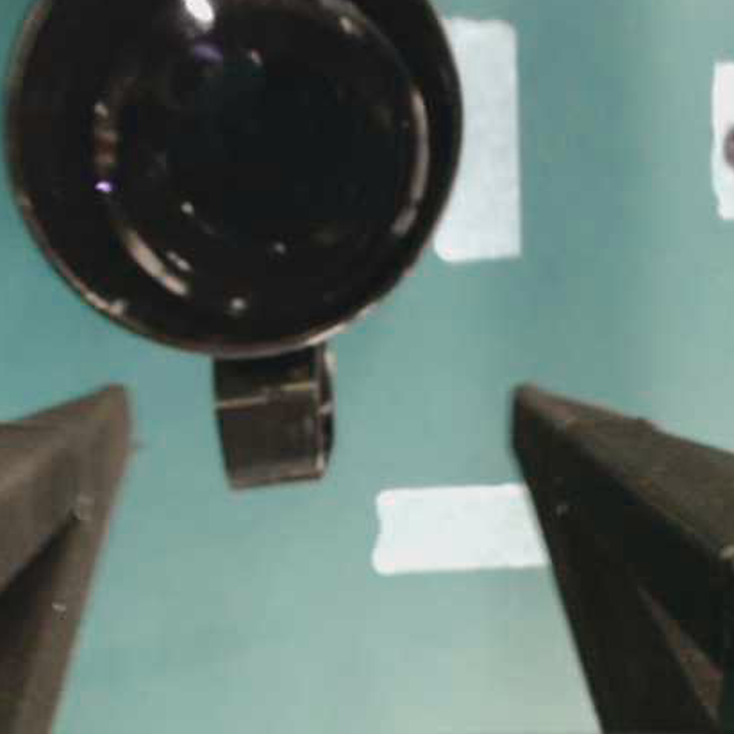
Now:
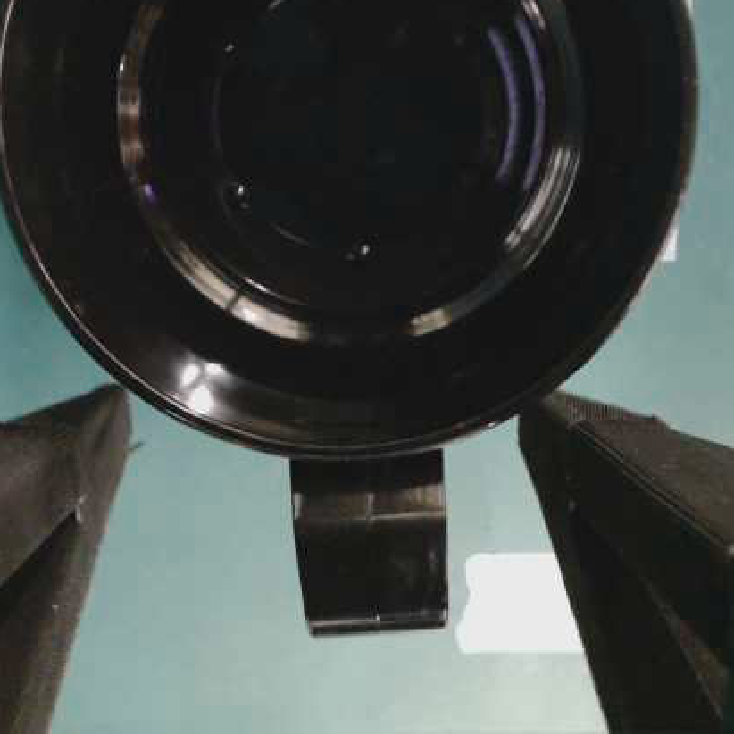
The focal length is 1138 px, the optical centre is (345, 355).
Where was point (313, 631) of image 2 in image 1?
[233, 483]
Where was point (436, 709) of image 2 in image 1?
[363, 624]
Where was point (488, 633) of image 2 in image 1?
[401, 557]
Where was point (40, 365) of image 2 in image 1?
[44, 356]
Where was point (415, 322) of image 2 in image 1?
[318, 293]
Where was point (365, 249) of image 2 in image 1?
[284, 248]
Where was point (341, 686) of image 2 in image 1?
[287, 608]
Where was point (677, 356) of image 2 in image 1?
[532, 327]
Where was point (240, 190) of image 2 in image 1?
[189, 209]
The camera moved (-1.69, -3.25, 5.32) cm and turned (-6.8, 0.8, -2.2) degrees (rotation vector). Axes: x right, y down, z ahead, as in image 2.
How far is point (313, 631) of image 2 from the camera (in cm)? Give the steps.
Same point in image 1: (233, 483)
Lens distortion: small
Corrected for the turn = (233, 483) rotated by (6.8, -0.8, 2.2) degrees = (215, 343)
Disparity in y = 343 - 631 = -288 px
Pixels from centre = 343 - 355 = -12 px
Depth = (focal length · move down - pixels from centre · move ahead) / disparity = (1138 · (-3.25) - (-12) · 5.32) / (-288) = (-3698.5 - (-63.84)) / (-288) = -3634.66 / (-288) = 12.6 cm
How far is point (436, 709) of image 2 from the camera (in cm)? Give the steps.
Same point in image 1: (363, 624)
Lens distortion: small
Corrected for the turn = (363, 624) rotated by (6.8, -0.8, 2.2) degrees = (339, 485)
Disparity in y = 485 - 709 = -224 px
Pixels from centre = 485 - 355 = 130 px
Depth = (focal length · move down - pixels from centre · move ahead) / disparity = (1138 · (-3.25) - 130 · 5.32) / (-224) = (-3698.5 - 691.6) / (-224) = -4390.1 / (-224) = 19.6 cm
